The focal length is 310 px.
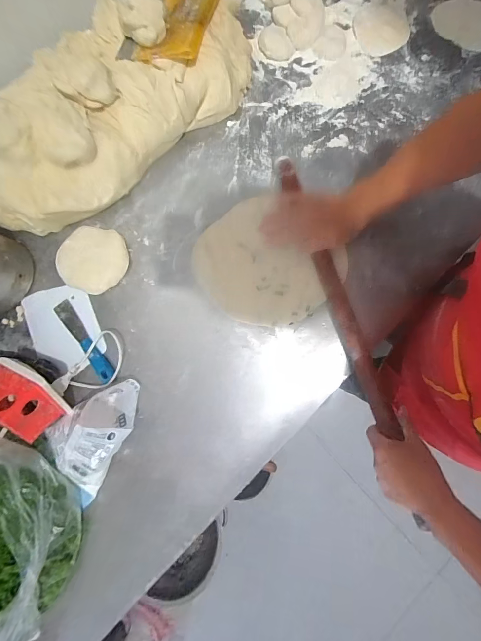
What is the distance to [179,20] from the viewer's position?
0.417 metres

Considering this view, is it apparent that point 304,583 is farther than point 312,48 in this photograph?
Yes

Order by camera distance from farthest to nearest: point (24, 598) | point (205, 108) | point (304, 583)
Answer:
1. point (304, 583)
2. point (205, 108)
3. point (24, 598)

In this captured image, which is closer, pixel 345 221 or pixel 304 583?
pixel 345 221

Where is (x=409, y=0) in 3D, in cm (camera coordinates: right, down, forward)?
(33.2, -62.9, 47.6)

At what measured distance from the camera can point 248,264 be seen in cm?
49.4

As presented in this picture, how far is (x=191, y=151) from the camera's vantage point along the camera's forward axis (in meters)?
0.515

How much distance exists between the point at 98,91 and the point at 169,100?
0.098 m

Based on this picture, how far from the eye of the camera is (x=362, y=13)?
1.586 feet

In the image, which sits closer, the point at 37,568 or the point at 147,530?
the point at 37,568

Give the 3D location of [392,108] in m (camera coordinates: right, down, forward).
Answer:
(0.279, -0.389, 0.480)

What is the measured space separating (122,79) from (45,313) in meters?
0.380

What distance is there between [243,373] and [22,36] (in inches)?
26.94

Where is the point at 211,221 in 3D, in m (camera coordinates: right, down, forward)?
(-0.045, -0.172, 0.502)

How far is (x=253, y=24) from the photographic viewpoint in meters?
0.512

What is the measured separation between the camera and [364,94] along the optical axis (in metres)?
0.489

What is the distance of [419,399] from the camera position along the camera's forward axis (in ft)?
1.656

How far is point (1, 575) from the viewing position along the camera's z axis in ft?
1.525

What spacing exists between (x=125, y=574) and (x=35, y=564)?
11.1 centimetres

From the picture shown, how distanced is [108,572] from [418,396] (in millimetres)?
502

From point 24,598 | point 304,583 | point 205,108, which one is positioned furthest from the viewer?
point 304,583

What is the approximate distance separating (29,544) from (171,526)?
0.162 metres

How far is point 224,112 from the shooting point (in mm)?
494
